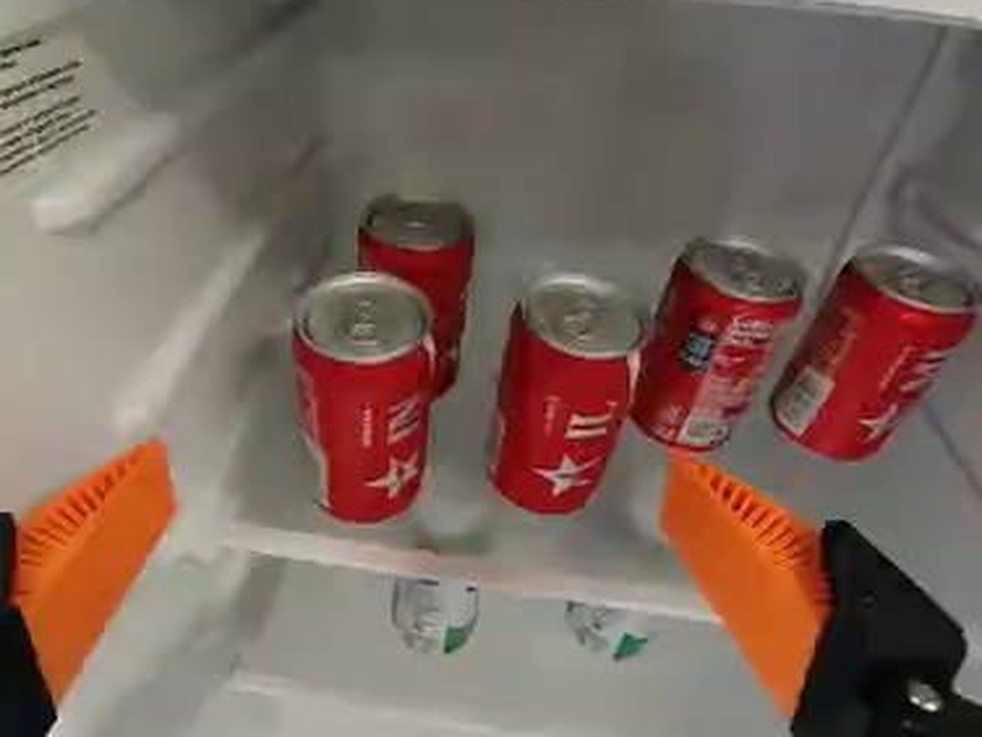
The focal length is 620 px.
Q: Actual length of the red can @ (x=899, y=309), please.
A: 107 mm
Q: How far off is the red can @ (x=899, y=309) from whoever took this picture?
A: 273 mm
